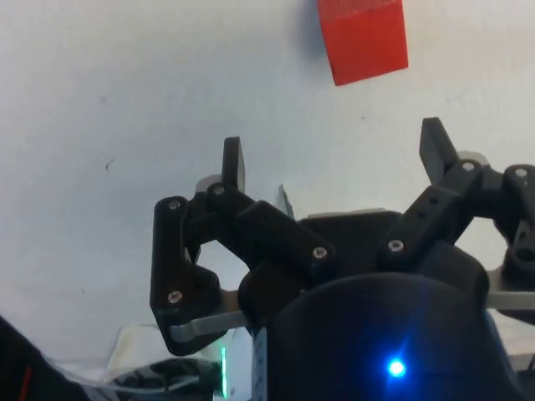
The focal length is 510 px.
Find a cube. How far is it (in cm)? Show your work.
Location: (362, 38)
Endpoints: (324, 43), (405, 34)
Span in pixels = √((405 − 324)² + (43 − 34)²) = 81 px
Real span ≈ 4.9 cm
Distance = focal length × real span / span in pixels = 510 × 4.9 / 81 = 30.9 cm
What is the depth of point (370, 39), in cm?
31.4
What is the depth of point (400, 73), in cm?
39.2
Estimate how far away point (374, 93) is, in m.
0.41
